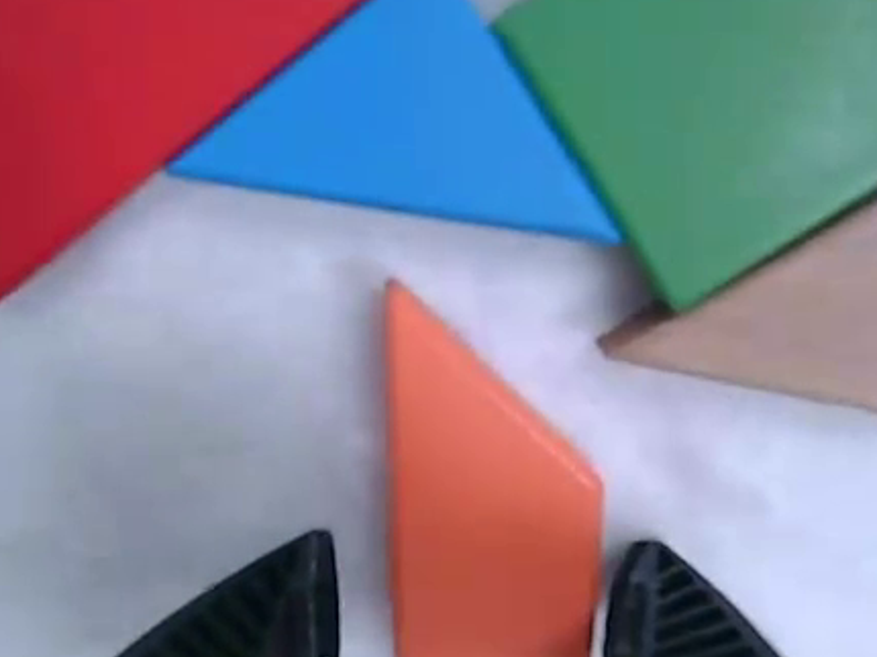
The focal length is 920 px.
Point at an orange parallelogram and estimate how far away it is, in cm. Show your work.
Pixel: (490, 537)
Edge pixels: (388, 545), (602, 541)
Apparent size = √((602 - 388)² + (545 - 541)²) = 214 px
True size ≈ 2.4 cm
Depth = focal length × true size / apparent size = 920 × 2.4 / 214 = 10.3 cm
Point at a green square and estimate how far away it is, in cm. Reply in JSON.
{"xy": [735, 92], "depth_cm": 8.1}
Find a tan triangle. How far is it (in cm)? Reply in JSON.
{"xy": [835, 333], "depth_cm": 9.1}
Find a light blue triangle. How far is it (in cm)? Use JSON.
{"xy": [410, 129], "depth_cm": 8.3}
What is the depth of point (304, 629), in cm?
10.6
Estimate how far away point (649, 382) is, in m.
0.103
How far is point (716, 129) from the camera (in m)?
0.082
